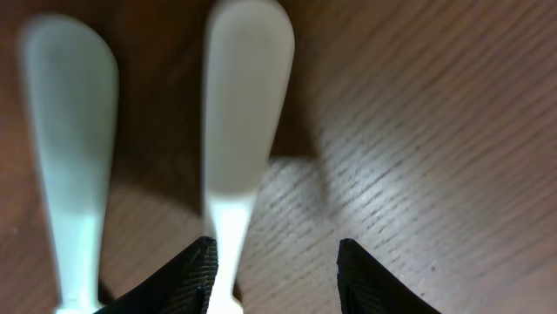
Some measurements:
(1) Seen from my wrist camera, is the white spoon at pixel [70, 70] above or below my line, and how far? Tell me briefly.
Solution: 60 mm up in the wrist view.
(2) How far ahead of your fingertips is the white spoon at pixel [70, 70], counting only the way the gripper faces? Tell me briefly.
Solution: Estimated 11 mm.
(3) Does the end effector need a leftward or rightward shift to align with the white spoon at pixel [70, 70]? Tell me briefly.
Solution: It's left for the white spoon at pixel [70, 70].
